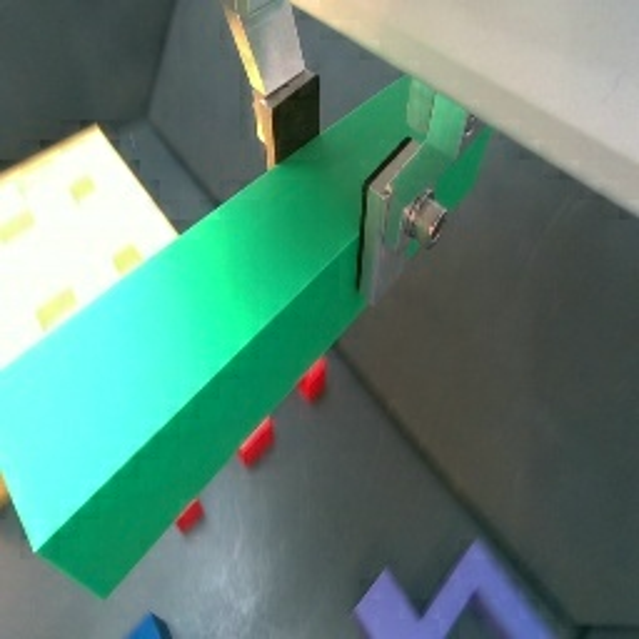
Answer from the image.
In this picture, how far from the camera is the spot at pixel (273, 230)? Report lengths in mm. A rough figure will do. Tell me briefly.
Maybe 131 mm.
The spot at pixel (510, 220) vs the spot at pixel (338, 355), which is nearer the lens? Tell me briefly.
It's the spot at pixel (510, 220).
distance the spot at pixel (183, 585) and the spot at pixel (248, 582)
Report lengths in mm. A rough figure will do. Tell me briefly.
roughly 49 mm
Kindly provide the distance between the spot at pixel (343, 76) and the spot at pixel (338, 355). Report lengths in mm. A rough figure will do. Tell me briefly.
It comes to 204 mm.
